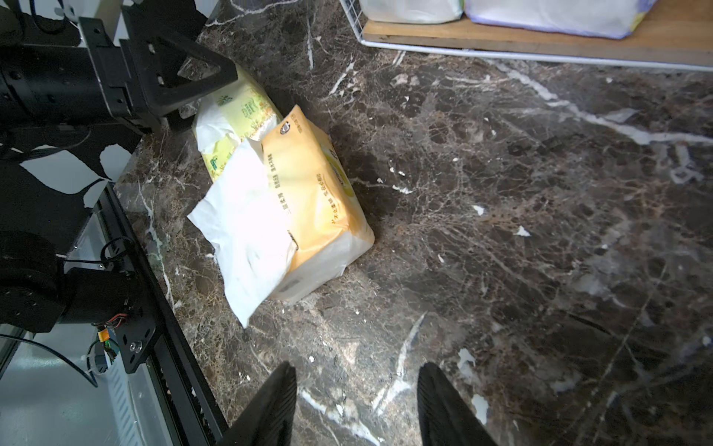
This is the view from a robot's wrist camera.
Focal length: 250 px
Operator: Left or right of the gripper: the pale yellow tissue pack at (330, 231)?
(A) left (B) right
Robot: (A)
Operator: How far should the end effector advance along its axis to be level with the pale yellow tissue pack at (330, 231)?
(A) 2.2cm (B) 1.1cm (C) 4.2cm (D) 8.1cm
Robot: (D)
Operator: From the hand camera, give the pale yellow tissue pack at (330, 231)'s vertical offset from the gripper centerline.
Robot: 1.4cm up
